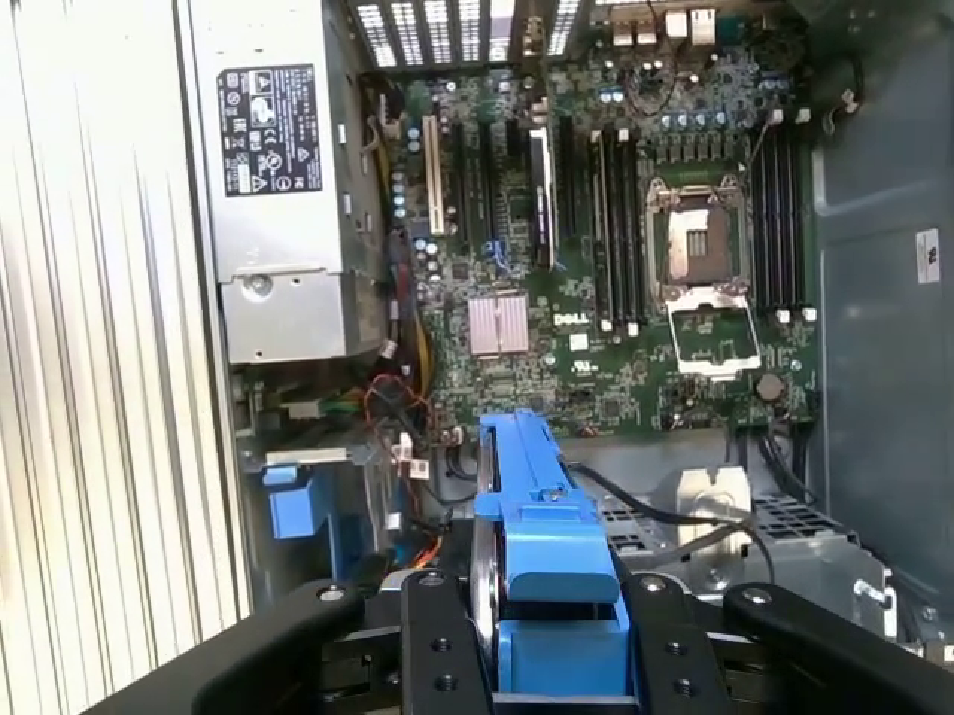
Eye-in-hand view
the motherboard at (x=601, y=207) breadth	12.1 inches
